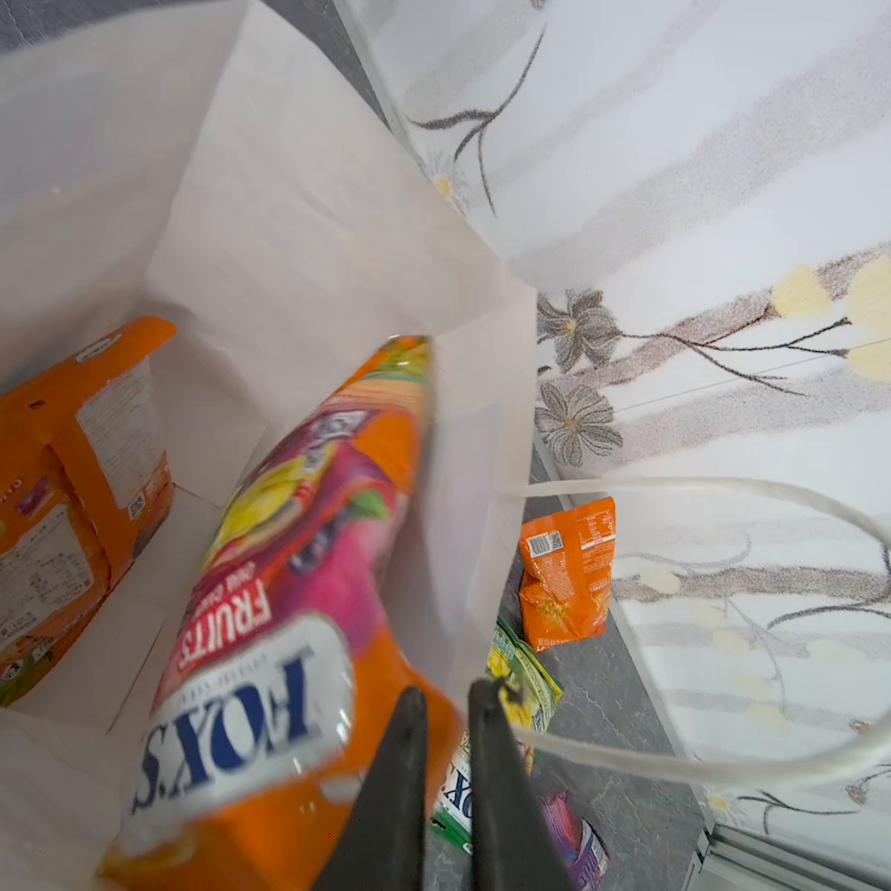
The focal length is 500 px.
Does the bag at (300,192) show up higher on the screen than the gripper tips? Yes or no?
Yes.

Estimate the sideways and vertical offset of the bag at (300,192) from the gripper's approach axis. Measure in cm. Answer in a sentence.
To center the bag at (300,192) on the tool axis, the gripper moves 4.4 cm left and 8.1 cm up.

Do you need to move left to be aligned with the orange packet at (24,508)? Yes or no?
Yes

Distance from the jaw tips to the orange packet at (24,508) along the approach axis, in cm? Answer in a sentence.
The along-axis distance from the fingertips to the orange packet at (24,508) works out to 9.8 cm.

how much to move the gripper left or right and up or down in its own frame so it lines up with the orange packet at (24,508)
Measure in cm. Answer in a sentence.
The alignment correction needed for the orange packet at (24,508) in the end effector's frame is 16.3 cm left and 2.4 cm down.

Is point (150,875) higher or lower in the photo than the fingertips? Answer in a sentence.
Point (150,875) is lower in the photo.

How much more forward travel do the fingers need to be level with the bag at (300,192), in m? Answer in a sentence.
In the pointing direction, the distance still to close between the jaws and the bag at (300,192) is 0.105 m.

